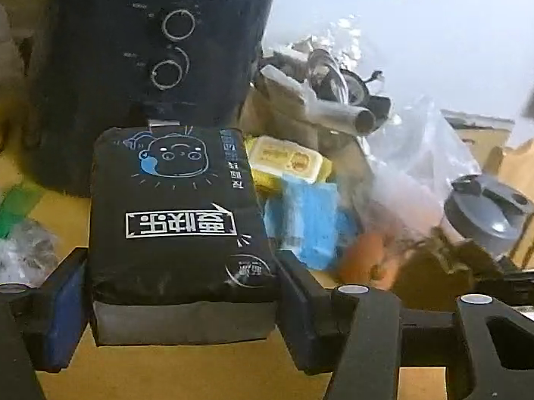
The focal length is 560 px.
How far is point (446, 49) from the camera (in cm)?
108.2
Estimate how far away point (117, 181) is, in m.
0.14
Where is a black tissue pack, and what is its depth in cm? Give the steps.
Position in the image: (182, 265)
Edges: (89, 234), (265, 234)
Span in pixels = 265 − 89 = 176 px
Real span ≈ 4.1 cm
Distance from the camera = focal length × real span ÷ span in pixels = 560 × 4.1 ÷ 176 = 13.0 cm
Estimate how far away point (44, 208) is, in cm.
60.1
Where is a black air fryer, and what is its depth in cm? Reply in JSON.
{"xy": [140, 37], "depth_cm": 51.6}
